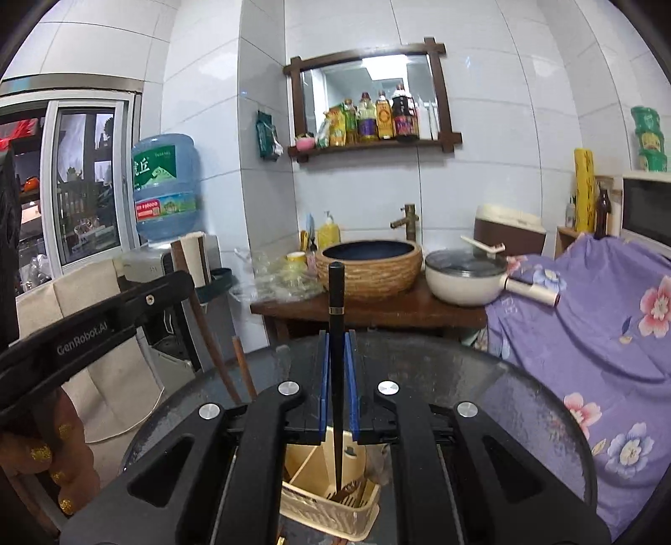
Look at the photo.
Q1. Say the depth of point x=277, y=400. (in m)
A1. 0.071

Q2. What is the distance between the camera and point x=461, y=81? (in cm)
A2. 81.4

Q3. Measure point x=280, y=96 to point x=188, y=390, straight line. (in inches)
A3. 48.5

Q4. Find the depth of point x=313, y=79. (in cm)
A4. 101.3

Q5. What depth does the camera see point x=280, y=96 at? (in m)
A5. 1.012

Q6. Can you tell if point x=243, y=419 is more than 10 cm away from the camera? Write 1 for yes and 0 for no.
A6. 0

